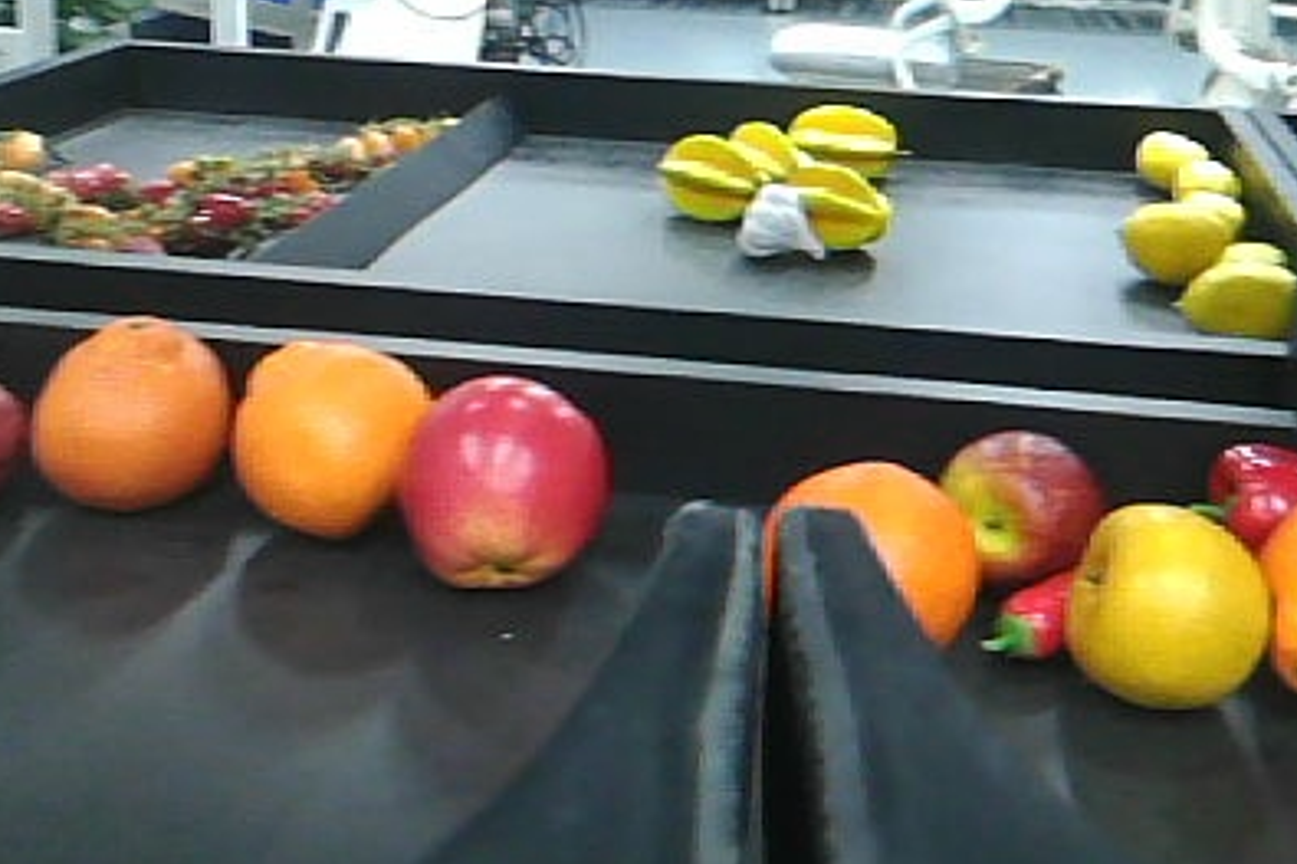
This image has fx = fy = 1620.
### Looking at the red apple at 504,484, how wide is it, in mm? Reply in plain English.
The physical width of the red apple at 504,484 comes out to 96 millimeters.

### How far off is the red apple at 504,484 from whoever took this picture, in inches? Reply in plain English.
In camera coordinates, the red apple at 504,484 has a depth of 28.9 inches.

